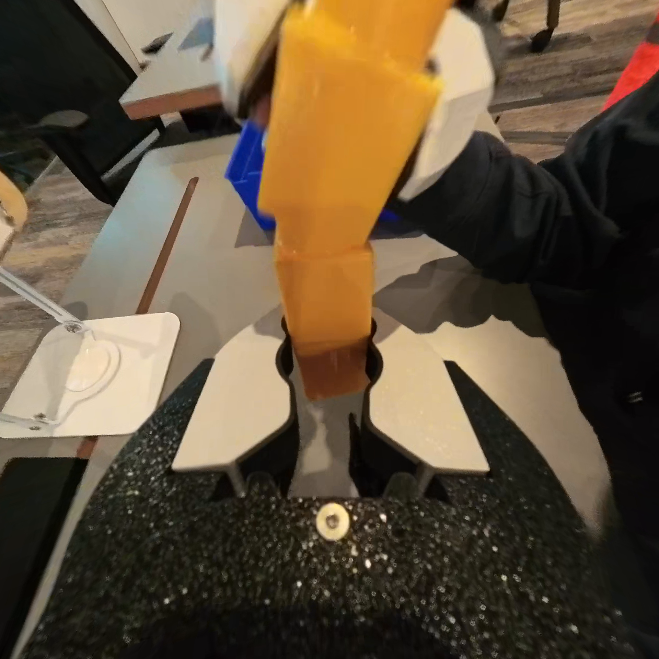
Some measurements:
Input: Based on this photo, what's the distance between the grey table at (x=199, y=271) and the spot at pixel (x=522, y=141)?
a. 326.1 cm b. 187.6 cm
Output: b. 187.6 cm
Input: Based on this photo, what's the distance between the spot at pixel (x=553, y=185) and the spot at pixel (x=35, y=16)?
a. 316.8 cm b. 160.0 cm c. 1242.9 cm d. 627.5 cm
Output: b. 160.0 cm
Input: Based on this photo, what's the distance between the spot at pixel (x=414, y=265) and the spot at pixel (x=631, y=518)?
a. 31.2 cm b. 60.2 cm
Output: a. 31.2 cm
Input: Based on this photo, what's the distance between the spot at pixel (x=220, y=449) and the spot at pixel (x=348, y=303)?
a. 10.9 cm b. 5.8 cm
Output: b. 5.8 cm
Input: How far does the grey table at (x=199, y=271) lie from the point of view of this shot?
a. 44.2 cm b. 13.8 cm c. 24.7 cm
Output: a. 44.2 cm
